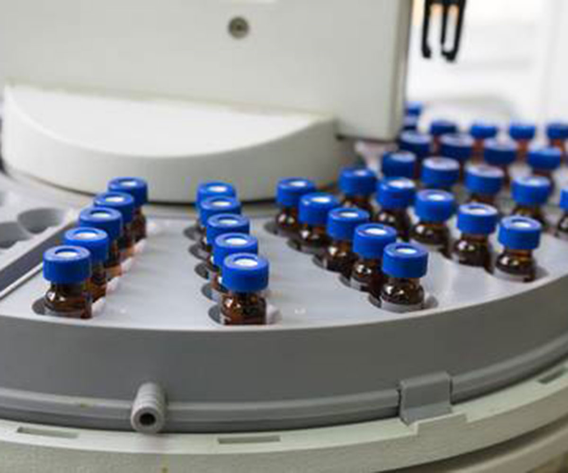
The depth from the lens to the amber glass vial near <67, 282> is 308mm.
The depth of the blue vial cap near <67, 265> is 304mm.
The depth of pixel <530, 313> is 334mm.
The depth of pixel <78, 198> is 398mm.
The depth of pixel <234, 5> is 416mm.
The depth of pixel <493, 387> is 331mm.
